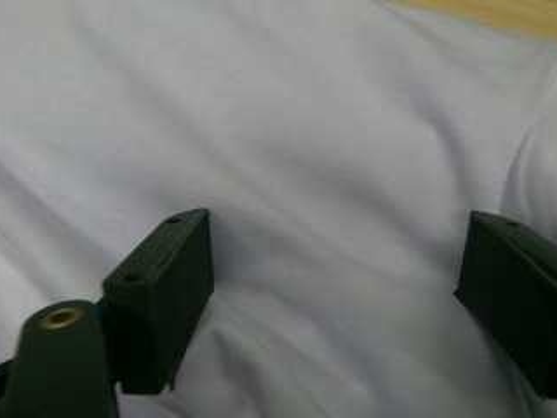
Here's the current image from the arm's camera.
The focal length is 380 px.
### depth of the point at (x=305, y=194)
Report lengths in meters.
0.122 m.

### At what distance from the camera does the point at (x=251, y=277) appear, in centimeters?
10.4 cm.

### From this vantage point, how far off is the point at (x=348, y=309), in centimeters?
10.5 cm.

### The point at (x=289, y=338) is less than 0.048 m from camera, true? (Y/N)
N.

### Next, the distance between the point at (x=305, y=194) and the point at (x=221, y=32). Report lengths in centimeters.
8.5 cm.

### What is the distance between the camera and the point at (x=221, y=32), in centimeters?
16.0 cm.

